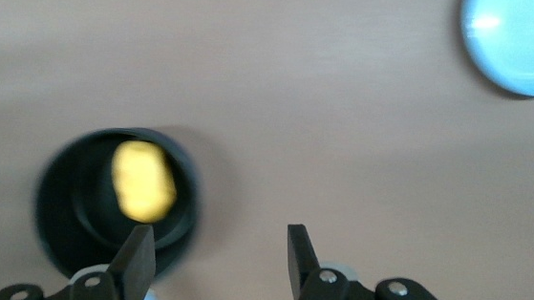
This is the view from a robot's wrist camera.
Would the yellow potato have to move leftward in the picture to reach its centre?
no

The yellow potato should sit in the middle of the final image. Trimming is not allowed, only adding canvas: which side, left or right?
left

